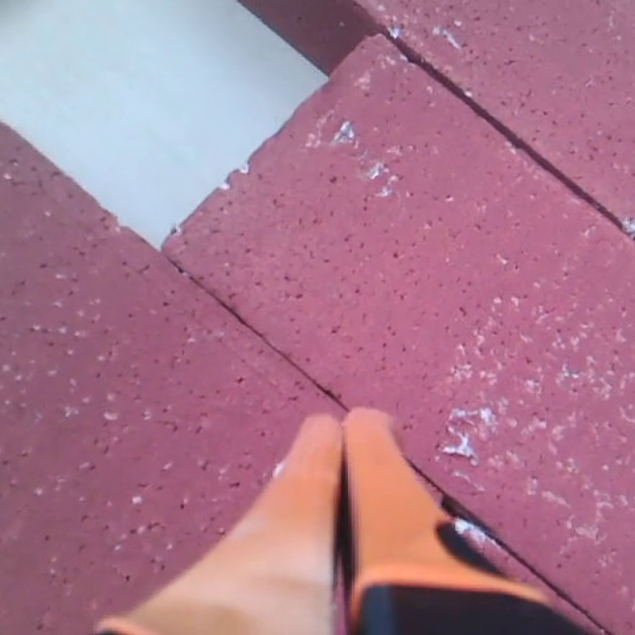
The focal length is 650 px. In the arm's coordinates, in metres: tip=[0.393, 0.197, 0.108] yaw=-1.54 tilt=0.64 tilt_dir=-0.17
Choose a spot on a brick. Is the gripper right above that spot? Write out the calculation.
Brick: pixel (558, 380)
Going straight down, the gripper lands at: (302, 464)
Offset right in the picture ~ 0.087 m
Offset up in the picture ~ 0.028 m
Picture right, in the arm's axes = (cos(yaw), sin(yaw)) = (cos(-1.54), sin(-1.54)) = (0.031, -1.000)
Picture up, in the arm's axes = (-sin(yaw), cos(yaw)) = (1.000, 0.031)
Move = offset right * picture right + offset up * picture up = 0.087 * (0.031, -1.000) + 0.028 * (1.000, 0.031) = (0.031, -0.086) m
Goal = tip + move = (0.393, 0.197) + (0.031, -0.086) = (0.424, 0.111) m
Distance to move = sqrt(0.031**2 + (-0.086)**2) = 0.091 m
Lined up (within 0.02 m)? 0.091 >= 0.02, so no
